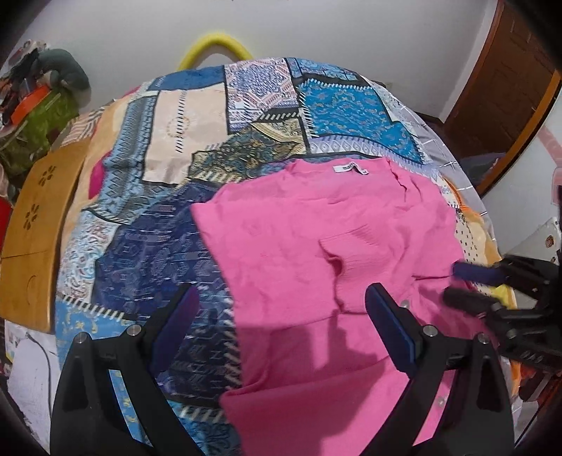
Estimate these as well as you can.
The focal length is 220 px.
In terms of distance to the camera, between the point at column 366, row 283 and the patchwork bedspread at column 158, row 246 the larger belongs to the patchwork bedspread at column 158, row 246.
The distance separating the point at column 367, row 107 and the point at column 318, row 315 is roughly 494 millimeters.
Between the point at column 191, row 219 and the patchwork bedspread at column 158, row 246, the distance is 53 millimeters.
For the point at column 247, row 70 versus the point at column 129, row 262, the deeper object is the point at column 247, row 70.
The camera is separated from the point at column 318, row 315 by 172 millimeters.
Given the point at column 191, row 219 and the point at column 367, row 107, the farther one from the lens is the point at column 367, row 107.
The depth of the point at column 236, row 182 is 277 millimeters.
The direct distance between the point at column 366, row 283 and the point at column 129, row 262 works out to 263 millimeters.
